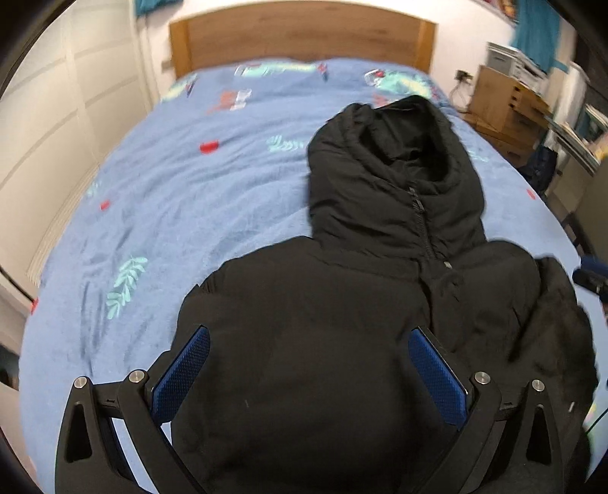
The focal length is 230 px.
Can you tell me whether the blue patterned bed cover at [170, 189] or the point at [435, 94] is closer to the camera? blue patterned bed cover at [170, 189]
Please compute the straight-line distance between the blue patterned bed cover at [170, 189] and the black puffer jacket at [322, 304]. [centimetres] 34.7
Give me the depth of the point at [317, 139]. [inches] 11.5
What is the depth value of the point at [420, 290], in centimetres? 21.2
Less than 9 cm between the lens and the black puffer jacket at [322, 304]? No.
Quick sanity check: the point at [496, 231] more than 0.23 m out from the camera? Yes.
